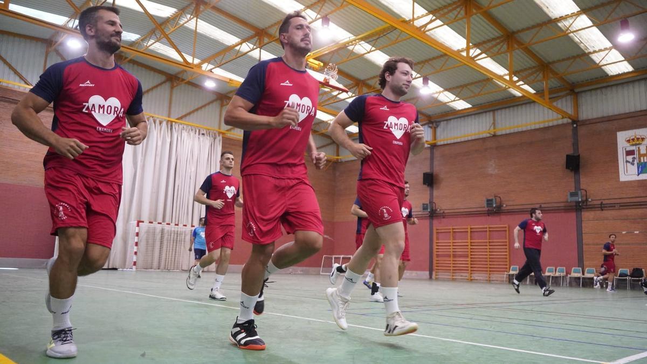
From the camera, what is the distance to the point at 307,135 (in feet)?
11.8

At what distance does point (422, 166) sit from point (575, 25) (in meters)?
10.4

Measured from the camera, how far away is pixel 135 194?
66.6 feet

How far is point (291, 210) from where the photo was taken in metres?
3.34

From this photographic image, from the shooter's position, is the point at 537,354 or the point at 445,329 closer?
the point at 537,354

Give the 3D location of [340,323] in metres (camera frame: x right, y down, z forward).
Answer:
(0.14, 1.18, 3.97)

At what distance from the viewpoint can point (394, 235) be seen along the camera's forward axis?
3.94 meters

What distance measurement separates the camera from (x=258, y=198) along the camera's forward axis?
3.25 m

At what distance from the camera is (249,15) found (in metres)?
17.5

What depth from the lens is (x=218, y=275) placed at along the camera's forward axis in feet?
23.7

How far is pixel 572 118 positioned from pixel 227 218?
17.5 m

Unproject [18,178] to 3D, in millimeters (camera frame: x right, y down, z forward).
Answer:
(-11698, -145, 18297)

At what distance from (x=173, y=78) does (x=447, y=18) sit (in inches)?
508

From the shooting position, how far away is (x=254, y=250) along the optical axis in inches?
128

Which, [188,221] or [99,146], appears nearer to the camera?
[99,146]

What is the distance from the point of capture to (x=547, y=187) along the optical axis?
20.6 m

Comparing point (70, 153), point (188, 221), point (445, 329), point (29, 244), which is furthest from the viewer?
point (188, 221)

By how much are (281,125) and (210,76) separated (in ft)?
52.9

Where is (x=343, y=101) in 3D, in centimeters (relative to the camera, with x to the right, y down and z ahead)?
(101, -402, 2391)

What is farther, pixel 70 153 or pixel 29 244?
pixel 29 244

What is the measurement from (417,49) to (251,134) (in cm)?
1657

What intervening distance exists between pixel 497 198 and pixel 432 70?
22.0 feet

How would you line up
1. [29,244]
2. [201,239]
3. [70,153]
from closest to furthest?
[70,153], [201,239], [29,244]
